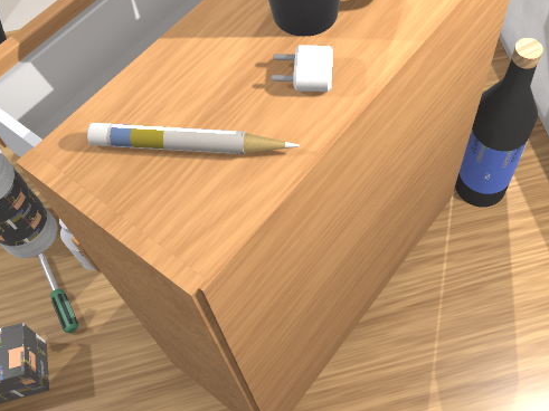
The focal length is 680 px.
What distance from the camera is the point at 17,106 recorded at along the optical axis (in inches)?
22.30

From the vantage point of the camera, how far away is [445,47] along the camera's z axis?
0.55 m

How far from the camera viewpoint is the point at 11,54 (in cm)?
54.2

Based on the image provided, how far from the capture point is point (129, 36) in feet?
2.04

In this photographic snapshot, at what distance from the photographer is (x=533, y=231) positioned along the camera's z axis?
3.094ft

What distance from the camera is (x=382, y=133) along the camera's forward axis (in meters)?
0.53

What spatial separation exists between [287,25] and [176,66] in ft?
0.28

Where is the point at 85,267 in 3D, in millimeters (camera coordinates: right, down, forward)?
(-259, 85, 973)

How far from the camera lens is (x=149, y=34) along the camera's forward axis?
2.103 ft

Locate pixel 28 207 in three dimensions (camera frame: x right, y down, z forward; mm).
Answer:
(-317, 2, 918)

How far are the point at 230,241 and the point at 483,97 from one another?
50.4 cm

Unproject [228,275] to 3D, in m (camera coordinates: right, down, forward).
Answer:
(-0.028, 0.044, 0.435)

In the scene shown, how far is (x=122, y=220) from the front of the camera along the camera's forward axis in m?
0.44

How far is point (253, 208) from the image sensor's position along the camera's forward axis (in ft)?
1.44
